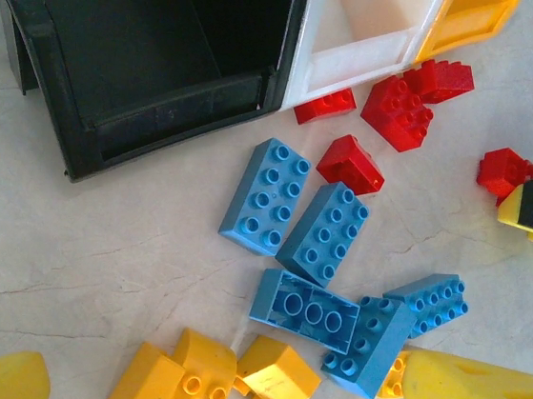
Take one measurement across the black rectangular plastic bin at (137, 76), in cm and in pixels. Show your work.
Real size ≈ 13.0 cm
Edge pixels: (22, 89), (284, 89)
Apparent size = 284 - 22 = 262 px
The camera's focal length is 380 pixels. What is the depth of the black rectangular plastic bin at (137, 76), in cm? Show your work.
Depth = focal length * real size / apparent size = 380 * 13.0 / 262 = 18.9 cm
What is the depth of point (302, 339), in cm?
24.3
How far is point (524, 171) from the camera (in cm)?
32.6
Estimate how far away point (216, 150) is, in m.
0.225
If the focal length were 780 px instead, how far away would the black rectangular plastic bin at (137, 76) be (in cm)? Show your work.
Depth = focal length * real size / apparent size = 780 * 13.0 / 262 = 38.7 cm
